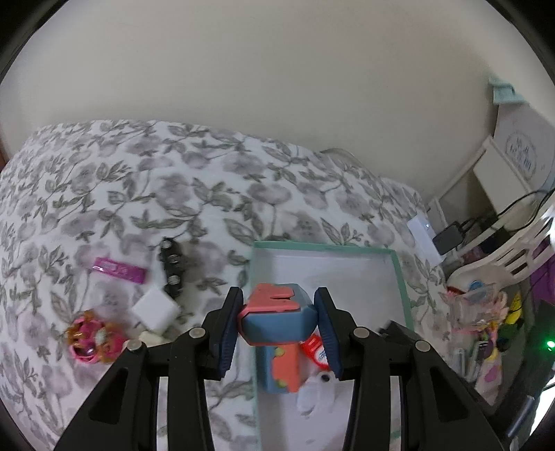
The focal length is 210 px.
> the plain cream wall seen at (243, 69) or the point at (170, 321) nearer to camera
The point at (170, 321).
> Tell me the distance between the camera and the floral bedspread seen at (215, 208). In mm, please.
294 mm.
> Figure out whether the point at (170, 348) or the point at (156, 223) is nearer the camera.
The point at (170, 348).
